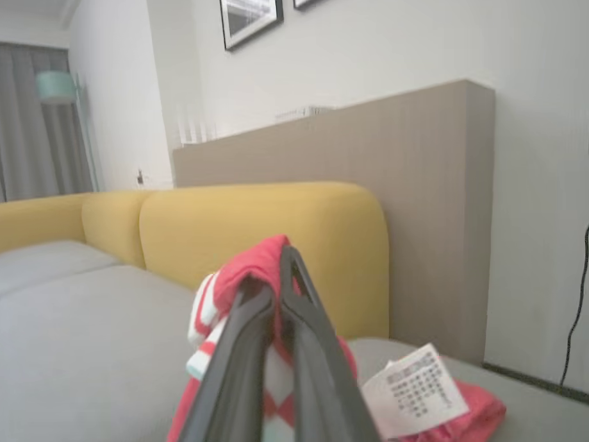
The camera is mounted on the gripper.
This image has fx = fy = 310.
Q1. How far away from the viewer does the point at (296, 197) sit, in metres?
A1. About 0.789 metres from the camera.

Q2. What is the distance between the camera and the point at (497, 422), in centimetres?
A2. Looks like 39.1 centimetres.

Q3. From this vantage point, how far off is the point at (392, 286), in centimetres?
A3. Around 93.4 centimetres.

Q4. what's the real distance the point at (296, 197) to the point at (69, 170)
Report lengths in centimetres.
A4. About 325.2 centimetres.

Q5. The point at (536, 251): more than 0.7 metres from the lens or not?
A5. Yes.

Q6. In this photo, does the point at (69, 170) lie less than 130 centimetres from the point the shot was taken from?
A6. No.

